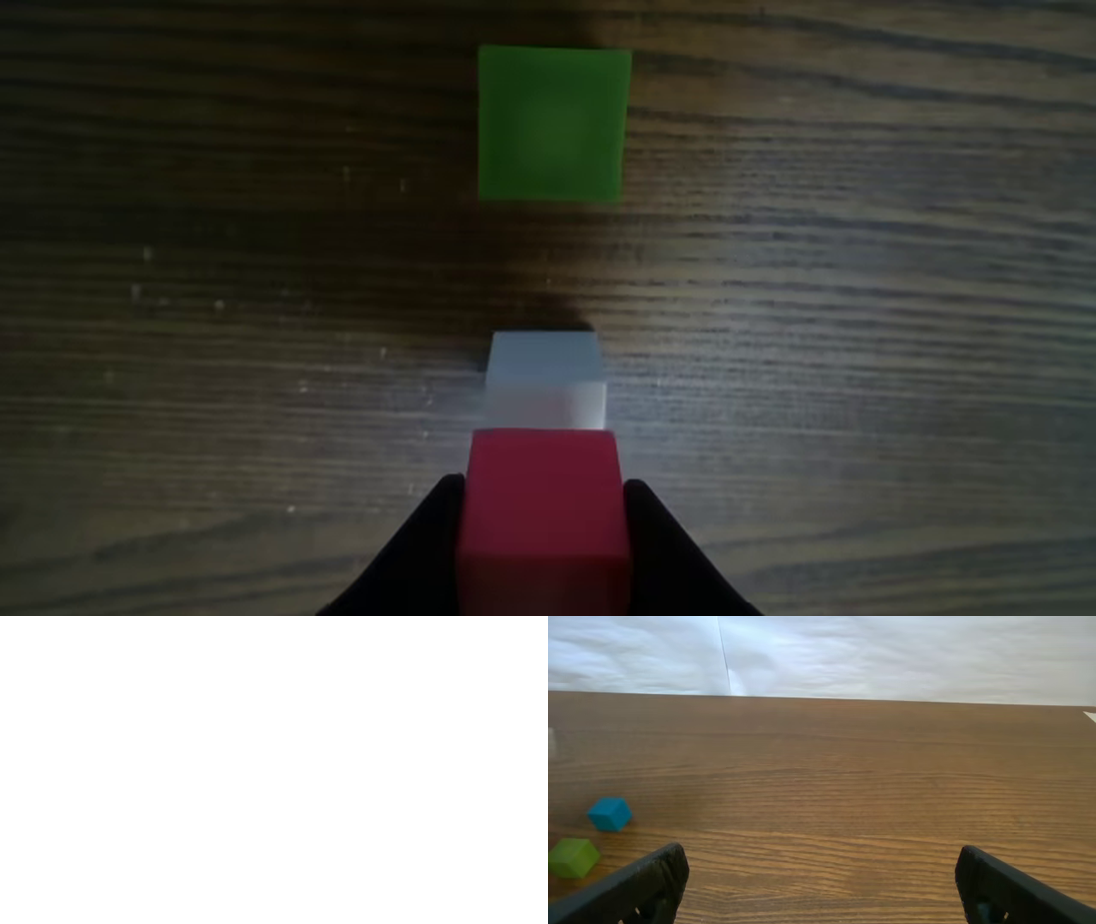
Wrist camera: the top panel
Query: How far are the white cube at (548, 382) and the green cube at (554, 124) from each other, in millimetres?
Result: ~49 millimeters
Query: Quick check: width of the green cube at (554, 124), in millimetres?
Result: ~26 millimeters
